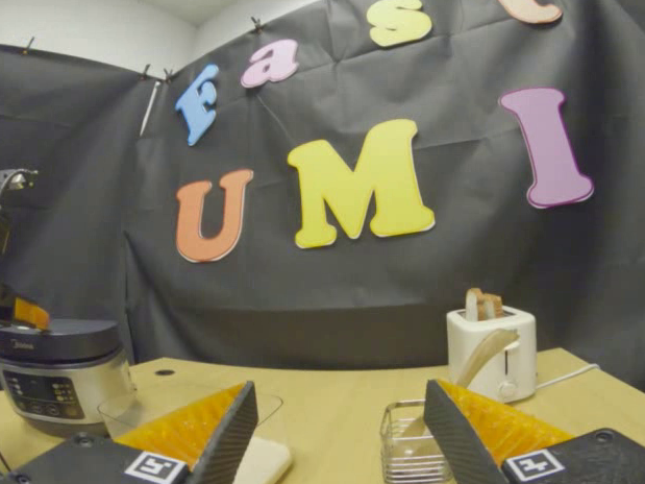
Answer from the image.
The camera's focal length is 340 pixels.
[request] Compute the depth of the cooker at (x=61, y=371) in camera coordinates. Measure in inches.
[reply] 12.5 in
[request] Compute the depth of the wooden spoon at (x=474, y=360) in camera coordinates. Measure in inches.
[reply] 11.7 in
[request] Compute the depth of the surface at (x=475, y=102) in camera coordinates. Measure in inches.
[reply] 27.7 in
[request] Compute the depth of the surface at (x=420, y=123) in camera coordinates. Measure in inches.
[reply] 30.3 in
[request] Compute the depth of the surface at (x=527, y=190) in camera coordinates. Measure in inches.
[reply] 24.8 in
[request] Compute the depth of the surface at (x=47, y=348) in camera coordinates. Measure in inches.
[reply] 12.4 in
